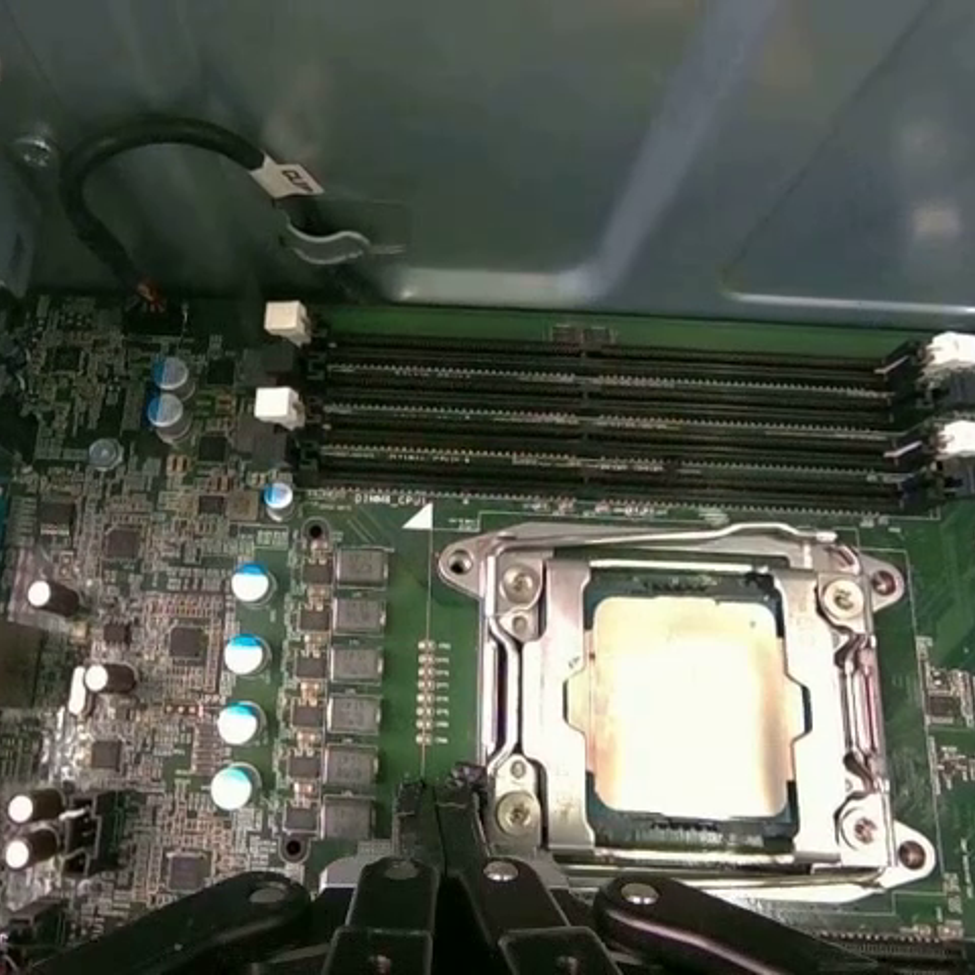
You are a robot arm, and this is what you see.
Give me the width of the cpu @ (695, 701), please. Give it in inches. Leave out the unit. 1.9
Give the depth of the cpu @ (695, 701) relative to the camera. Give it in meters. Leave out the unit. 0.165
